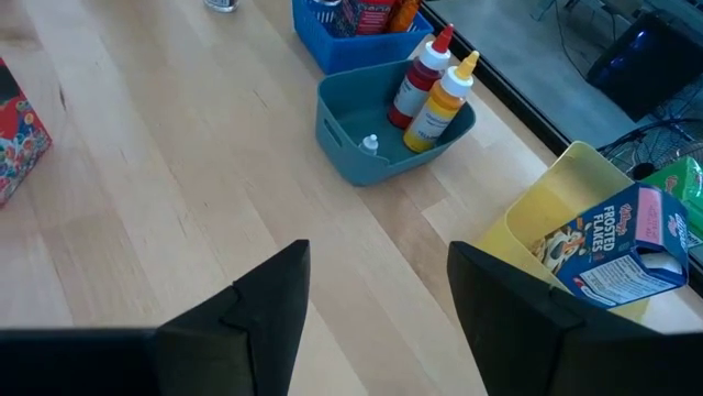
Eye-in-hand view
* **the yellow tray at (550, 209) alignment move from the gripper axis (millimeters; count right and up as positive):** (217, -101)
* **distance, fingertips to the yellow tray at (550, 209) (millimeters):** 367
